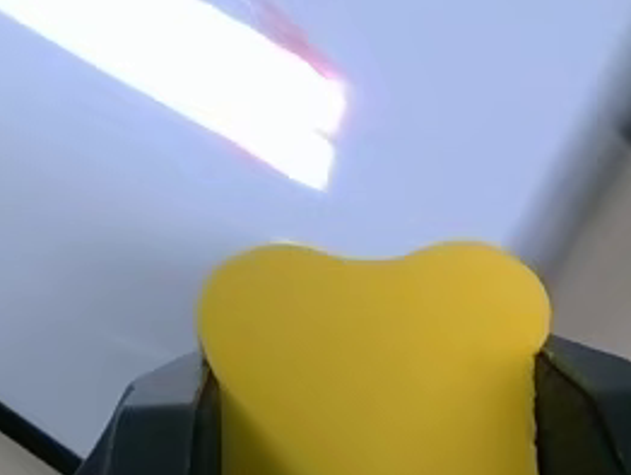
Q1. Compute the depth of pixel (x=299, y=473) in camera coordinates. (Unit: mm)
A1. approx. 87 millimeters

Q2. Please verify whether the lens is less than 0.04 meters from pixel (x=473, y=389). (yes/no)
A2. no

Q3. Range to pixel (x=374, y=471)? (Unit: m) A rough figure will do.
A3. approx. 0.09 meters

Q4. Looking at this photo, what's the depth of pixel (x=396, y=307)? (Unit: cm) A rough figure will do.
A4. approx. 9 centimeters

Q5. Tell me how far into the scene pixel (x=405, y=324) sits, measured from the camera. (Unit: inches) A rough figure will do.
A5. approx. 4 inches

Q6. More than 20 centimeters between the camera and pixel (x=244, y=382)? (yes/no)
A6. no

